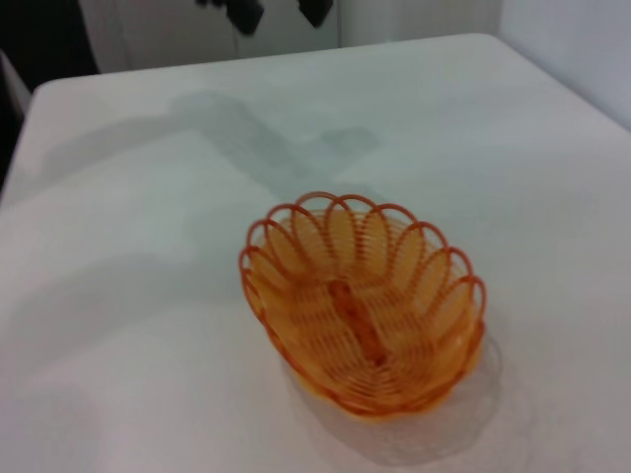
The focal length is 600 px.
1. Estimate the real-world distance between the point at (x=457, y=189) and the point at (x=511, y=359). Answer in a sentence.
distance from the point at (x=457, y=189) to the point at (x=511, y=359) is roughly 19.5 cm
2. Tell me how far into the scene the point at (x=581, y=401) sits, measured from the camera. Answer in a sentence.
The z-distance from the camera to the point at (x=581, y=401) is 35.6 cm.
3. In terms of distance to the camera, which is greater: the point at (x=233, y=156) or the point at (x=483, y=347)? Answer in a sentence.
From the camera's viewpoint, the farther of the point at (x=233, y=156) and the point at (x=483, y=347) is the point at (x=233, y=156).
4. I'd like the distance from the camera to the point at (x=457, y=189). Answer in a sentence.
From the viewpoint of this photo, the point at (x=457, y=189) is 53.5 cm away.
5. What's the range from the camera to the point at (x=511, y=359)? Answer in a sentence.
Along the camera's viewing axis, the point at (x=511, y=359) is 38.2 cm out.
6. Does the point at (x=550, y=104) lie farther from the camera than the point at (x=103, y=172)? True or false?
true
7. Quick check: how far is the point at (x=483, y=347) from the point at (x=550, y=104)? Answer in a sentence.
Going straight from the point at (x=483, y=347) to the point at (x=550, y=104) covers 38.2 cm.
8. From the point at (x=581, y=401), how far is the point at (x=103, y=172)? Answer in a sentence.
Measured point to point, the point at (x=581, y=401) and the point at (x=103, y=172) are 44.0 cm apart.
